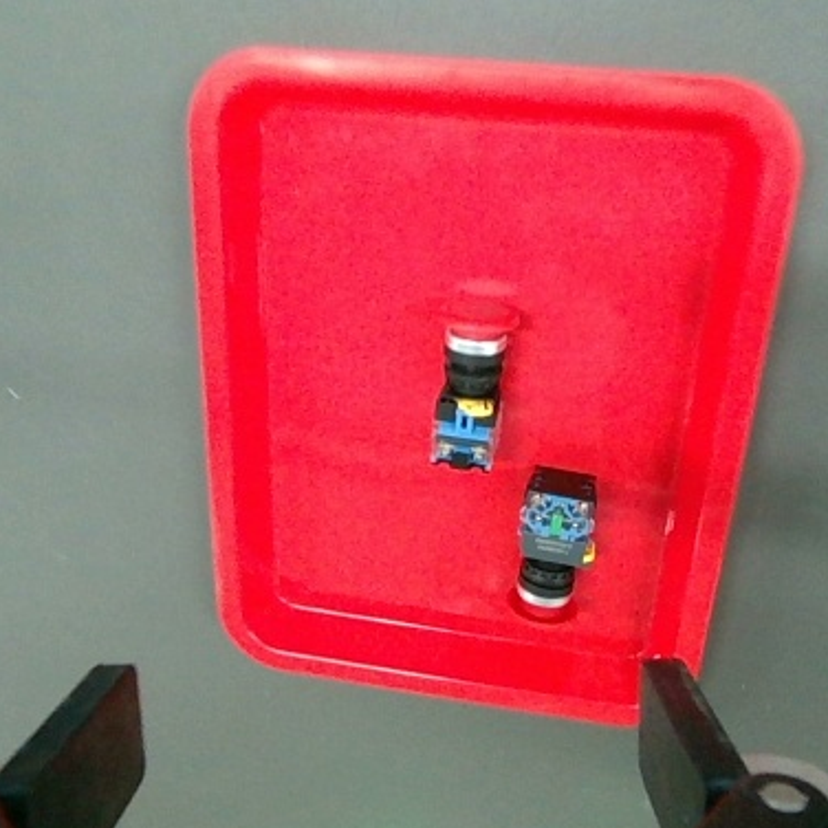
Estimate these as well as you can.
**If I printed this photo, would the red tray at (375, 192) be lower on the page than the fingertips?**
No.

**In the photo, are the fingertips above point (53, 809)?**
Yes.

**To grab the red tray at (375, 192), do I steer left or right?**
Left, as far as I can tell.

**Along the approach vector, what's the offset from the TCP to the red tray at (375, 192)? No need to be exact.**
Approximately 10 inches.

